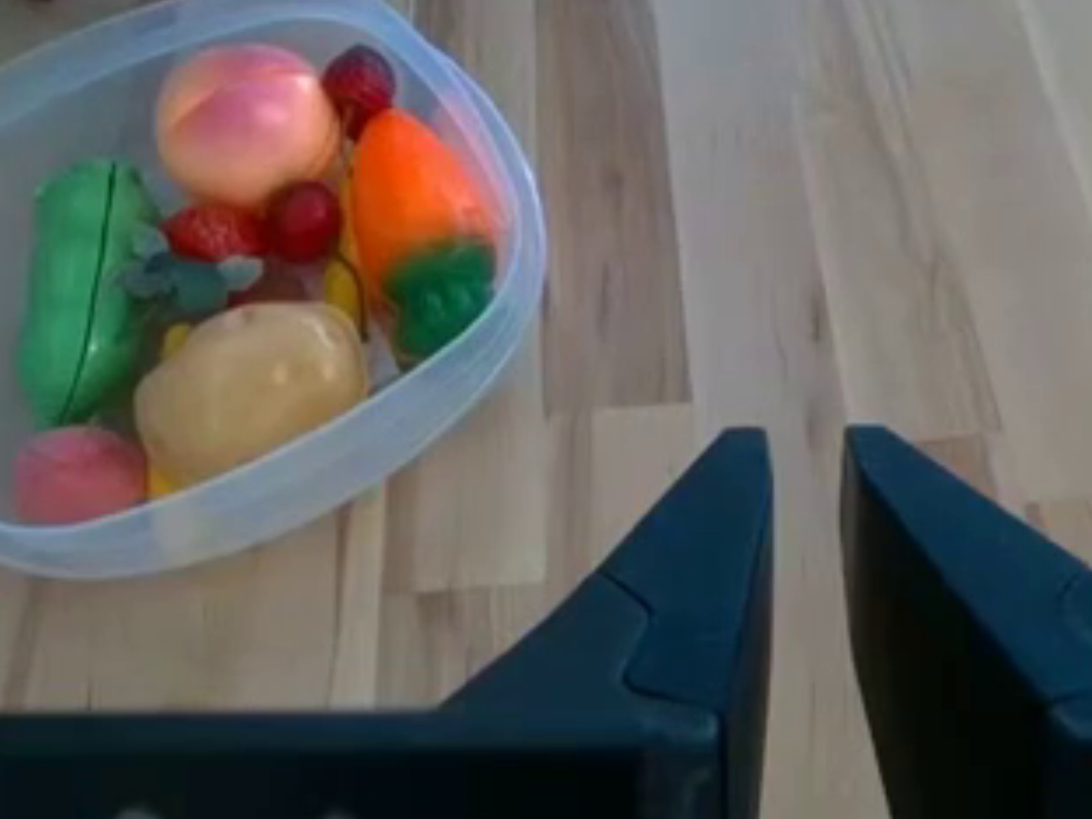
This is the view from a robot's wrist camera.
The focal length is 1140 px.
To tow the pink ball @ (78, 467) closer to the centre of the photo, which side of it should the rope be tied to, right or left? Right.
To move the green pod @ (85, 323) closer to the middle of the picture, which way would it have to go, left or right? Right.
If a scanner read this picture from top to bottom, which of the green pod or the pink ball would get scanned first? The green pod.
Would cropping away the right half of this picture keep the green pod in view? Yes.
